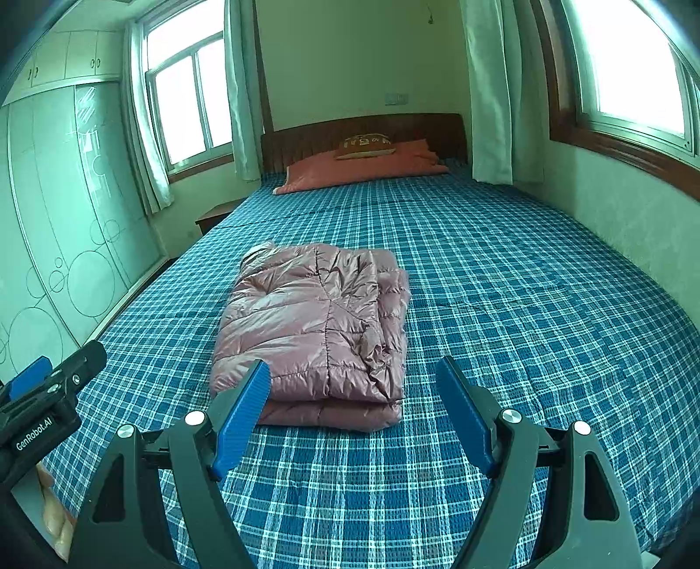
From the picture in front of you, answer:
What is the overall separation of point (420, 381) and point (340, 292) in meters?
0.173

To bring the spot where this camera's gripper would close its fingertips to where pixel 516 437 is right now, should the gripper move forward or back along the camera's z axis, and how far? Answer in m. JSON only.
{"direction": "back", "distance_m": 0.066}

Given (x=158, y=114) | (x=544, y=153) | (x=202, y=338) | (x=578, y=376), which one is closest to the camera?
(x=578, y=376)

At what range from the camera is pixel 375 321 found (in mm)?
341

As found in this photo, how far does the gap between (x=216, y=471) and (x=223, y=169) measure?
2.242m

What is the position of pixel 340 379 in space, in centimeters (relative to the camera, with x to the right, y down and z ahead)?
(-1.5, 9.1, 27.5)

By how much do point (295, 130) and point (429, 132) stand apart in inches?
37.60

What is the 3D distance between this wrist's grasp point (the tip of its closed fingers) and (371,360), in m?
0.170

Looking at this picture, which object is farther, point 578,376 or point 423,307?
point 423,307

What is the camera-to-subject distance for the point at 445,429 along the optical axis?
279 millimetres

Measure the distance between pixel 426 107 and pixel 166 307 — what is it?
198.0cm

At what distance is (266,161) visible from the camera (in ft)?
5.659

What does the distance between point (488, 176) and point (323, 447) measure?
1.006 m

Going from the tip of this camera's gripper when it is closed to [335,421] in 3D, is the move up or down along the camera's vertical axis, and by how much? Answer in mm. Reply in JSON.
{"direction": "down", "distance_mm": 111}

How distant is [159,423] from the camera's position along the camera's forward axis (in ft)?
0.972

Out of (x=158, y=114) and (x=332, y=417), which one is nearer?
(x=332, y=417)

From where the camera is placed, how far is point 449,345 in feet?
1.273

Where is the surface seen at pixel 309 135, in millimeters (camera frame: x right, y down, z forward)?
(-312, -1118, 1640)

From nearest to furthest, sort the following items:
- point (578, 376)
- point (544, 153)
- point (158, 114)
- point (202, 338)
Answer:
point (578, 376)
point (202, 338)
point (544, 153)
point (158, 114)

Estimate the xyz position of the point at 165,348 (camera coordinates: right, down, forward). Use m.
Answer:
(-0.379, 0.109, 0.434)

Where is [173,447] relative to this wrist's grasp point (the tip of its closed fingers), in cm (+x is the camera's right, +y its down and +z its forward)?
(-5.7, 1.1, -7.1)

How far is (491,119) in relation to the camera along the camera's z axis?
727 mm

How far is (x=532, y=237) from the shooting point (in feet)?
2.050

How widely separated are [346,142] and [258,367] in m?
1.635

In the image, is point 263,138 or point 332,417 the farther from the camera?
point 263,138

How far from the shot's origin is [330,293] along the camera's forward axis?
0.397 m

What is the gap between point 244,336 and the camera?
327 millimetres
